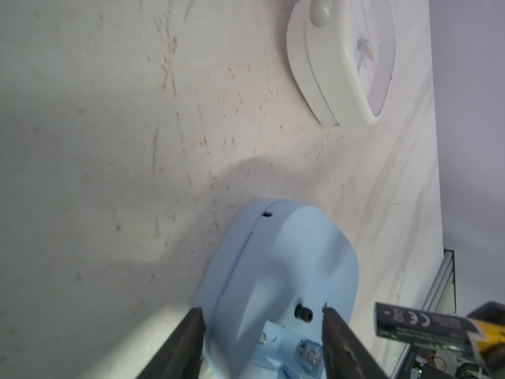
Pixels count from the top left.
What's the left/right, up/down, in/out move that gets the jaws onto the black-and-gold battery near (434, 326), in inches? 2.8 right; 0.0 down; 0.1 back
